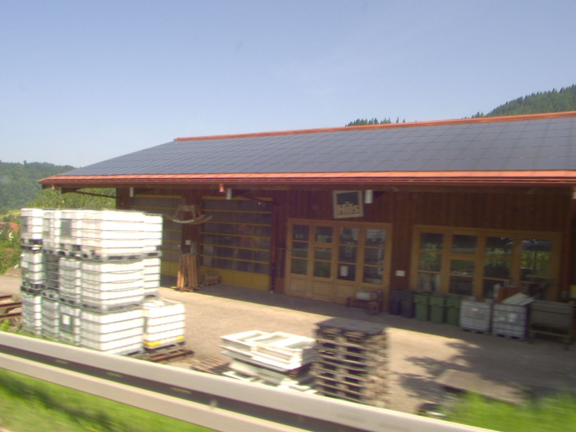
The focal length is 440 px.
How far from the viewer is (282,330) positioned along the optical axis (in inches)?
591

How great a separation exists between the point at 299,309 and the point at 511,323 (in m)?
7.85

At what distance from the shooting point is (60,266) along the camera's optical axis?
41.3 ft

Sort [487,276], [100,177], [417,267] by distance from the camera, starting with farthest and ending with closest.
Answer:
[100,177], [417,267], [487,276]

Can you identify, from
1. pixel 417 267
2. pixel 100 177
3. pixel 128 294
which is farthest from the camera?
pixel 100 177

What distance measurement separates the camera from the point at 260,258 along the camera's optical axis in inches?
1068

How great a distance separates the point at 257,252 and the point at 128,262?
15992 mm

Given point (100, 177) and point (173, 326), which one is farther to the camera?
point (100, 177)

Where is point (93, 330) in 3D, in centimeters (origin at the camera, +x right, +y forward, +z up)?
(-456, 1019, -258)

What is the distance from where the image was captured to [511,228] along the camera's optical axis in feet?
53.7

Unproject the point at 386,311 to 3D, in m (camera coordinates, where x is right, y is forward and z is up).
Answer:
(4.12, 18.65, -3.87)

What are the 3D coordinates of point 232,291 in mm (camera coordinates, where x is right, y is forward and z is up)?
(-2698, 21574, -3584)

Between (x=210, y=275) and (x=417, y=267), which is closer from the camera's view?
(x=417, y=267)

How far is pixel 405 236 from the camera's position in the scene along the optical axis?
1832 cm

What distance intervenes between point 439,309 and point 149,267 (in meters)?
10.8

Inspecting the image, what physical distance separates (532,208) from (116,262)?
551 inches

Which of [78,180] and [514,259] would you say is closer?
[514,259]

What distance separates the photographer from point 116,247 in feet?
33.8

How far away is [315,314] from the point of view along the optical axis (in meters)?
17.5

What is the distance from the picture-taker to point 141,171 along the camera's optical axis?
72.7ft

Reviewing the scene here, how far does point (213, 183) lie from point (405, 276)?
8720 millimetres

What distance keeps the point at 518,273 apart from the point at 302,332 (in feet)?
26.7

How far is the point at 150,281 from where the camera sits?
40.2 ft
